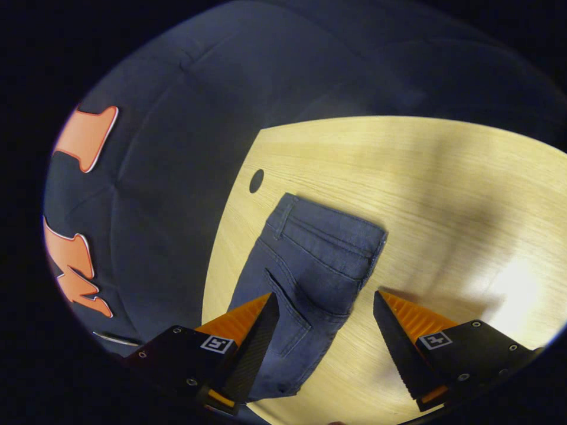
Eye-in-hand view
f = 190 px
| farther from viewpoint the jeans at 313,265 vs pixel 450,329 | The jeans at 313,265 |
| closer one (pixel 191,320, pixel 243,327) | Pixel 243,327 |
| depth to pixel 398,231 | 13.3 cm |
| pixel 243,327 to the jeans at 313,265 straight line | 10.8 cm |
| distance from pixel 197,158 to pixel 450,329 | 51.1 cm |
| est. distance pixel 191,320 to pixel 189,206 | 49.4 cm |
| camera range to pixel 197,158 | 40.9 cm |
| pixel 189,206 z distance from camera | 44.2 cm |
